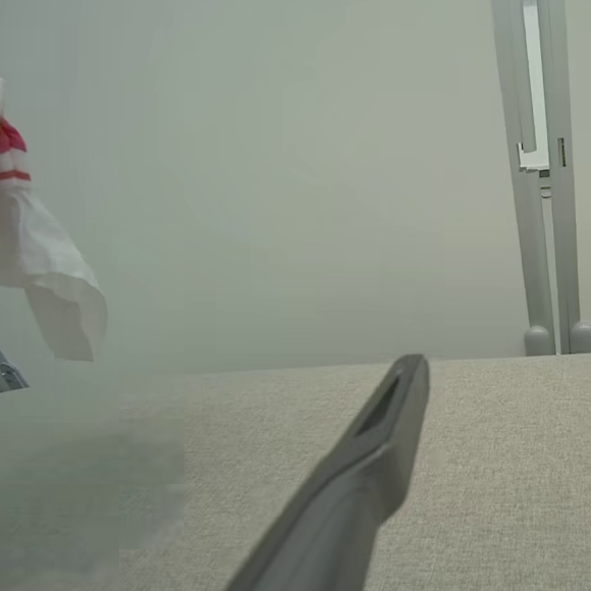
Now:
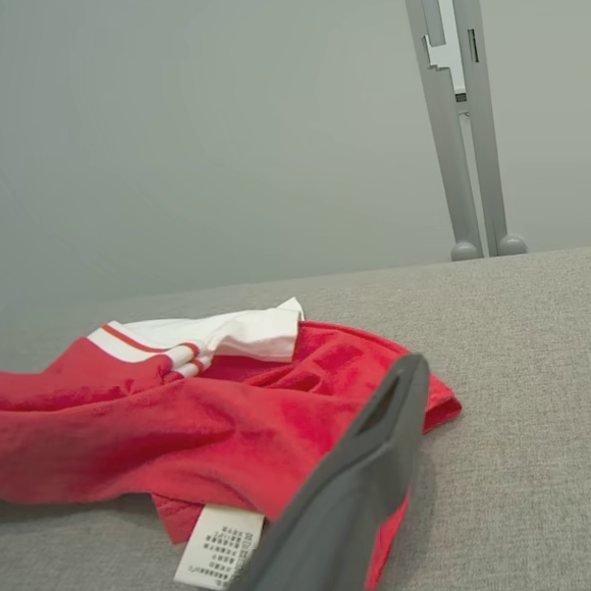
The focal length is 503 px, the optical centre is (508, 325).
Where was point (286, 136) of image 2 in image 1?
[382, 221]
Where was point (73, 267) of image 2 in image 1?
[176, 326]
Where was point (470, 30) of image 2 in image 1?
[560, 138]
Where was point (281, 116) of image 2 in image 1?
[380, 204]
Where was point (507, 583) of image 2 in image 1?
out of view
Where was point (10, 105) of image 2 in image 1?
[144, 183]
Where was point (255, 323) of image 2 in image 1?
hidden
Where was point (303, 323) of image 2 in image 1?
hidden
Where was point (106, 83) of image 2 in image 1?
[230, 169]
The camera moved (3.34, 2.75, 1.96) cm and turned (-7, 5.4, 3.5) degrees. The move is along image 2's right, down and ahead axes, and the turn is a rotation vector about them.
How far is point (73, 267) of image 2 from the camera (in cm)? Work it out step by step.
In image 1: (176, 326)
Lens distortion: too large to triangulate
Depth ≈ 73.1 cm
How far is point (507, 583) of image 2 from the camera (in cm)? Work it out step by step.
In image 1: out of view, so can't triangulate
Depth ≈ 18.3 cm
